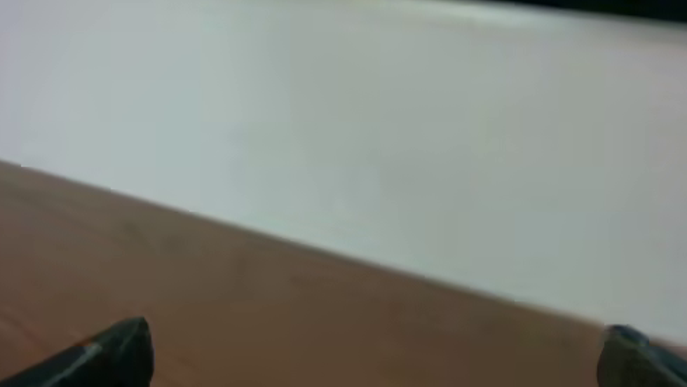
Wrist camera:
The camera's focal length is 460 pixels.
Q: Let me know the depth of the point at <299, 229>. Measure in centimetres.
A: 68.5 centimetres.
Q: What's the z-distance of the point at <25, 138> from the camera (centimetres)?
A: 87.3 centimetres.
Q: What's the z-distance of the point at <310, 321> from the camera (centimetres)?
A: 51.7 centimetres.
